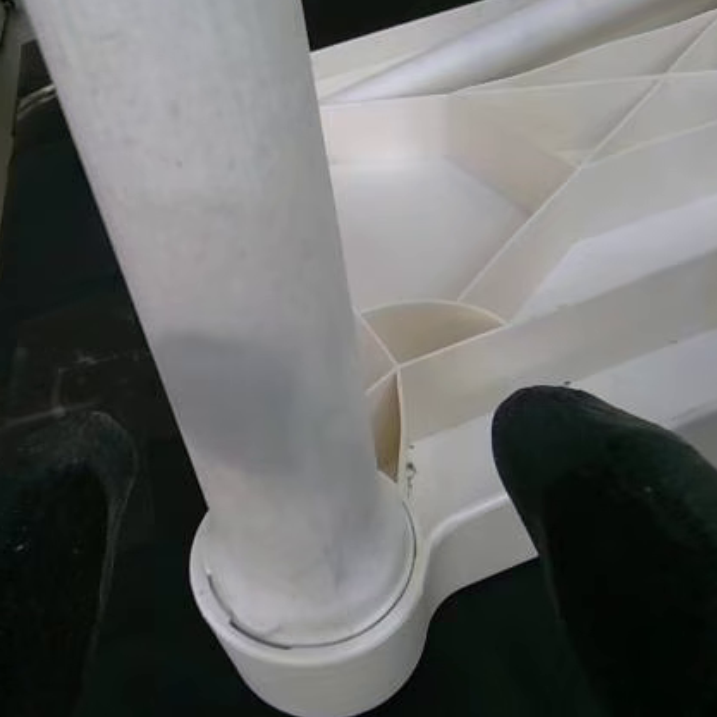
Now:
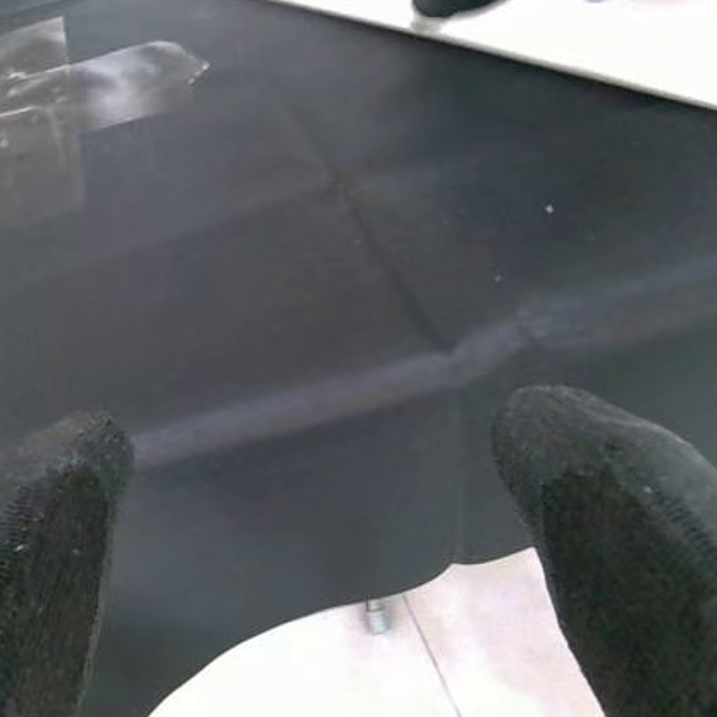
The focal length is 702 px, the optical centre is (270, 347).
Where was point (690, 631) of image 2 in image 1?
on the gripper
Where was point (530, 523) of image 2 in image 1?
on the gripper
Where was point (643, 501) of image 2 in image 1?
on the gripper
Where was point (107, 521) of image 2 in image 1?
on the gripper
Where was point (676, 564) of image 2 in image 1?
on the gripper
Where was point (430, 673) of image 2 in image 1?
out of view
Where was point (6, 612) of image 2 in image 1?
on the gripper
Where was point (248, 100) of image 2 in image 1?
hidden
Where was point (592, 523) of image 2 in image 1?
on the gripper
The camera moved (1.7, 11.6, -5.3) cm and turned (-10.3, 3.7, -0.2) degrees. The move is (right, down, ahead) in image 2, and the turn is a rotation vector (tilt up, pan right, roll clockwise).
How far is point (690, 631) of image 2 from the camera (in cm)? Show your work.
Same point in image 1: it moves with the camera, so can't triangulate
Depth by eye ≈ 6.2 cm
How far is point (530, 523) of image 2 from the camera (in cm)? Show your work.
Same point in image 1: it moves with the camera, so can't triangulate
Depth by eye ≈ 9.0 cm
